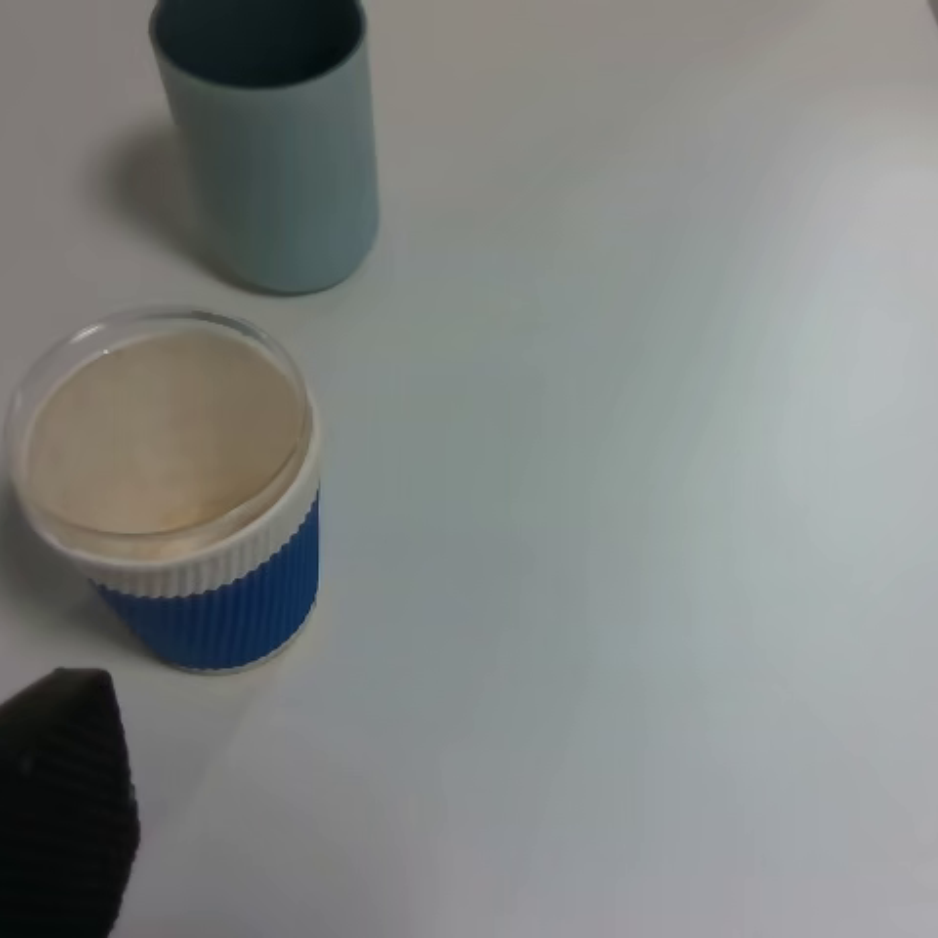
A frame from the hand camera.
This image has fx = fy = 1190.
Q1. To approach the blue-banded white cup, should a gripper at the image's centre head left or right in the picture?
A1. Left.

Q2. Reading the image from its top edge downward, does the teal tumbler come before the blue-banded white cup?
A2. Yes.

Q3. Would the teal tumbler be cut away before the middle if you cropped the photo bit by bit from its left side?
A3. Yes.

